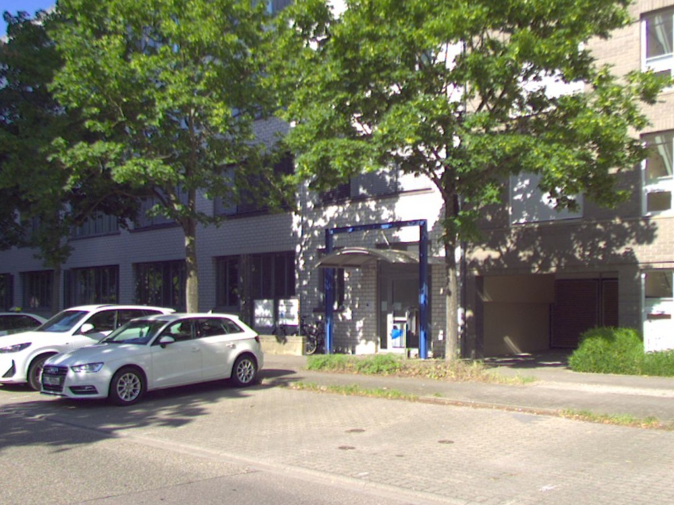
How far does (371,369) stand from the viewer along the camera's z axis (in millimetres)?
13750

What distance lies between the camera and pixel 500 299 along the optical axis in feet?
68.3

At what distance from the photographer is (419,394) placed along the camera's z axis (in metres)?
10.8

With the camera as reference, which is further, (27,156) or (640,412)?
(27,156)

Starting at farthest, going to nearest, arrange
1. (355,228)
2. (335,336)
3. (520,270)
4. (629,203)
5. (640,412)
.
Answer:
1. (335,336)
2. (355,228)
3. (520,270)
4. (629,203)
5. (640,412)

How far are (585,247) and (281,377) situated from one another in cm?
879

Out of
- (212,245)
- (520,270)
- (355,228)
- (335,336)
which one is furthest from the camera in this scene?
(212,245)

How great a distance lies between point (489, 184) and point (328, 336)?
11.2m

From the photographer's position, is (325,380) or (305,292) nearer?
(325,380)

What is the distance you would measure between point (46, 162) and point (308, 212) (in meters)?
8.98

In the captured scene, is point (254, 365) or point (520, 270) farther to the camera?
point (520, 270)

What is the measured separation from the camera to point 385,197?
21355 millimetres

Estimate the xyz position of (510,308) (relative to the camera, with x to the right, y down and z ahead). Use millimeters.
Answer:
(5464, 1742, 21291)

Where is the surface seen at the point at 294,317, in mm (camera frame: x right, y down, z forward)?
(-1258, 1870, 19817)

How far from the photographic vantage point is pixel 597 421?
861cm

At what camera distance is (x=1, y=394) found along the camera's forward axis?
1199cm

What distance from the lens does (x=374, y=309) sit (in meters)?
21.5

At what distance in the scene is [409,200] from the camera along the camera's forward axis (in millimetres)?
20731

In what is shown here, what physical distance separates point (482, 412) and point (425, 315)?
29.8 ft

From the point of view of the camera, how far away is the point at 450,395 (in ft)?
34.3

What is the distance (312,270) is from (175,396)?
12.1m

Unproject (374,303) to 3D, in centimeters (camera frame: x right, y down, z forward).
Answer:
(120, 161, 2149)

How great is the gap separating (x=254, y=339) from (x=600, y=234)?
931 cm
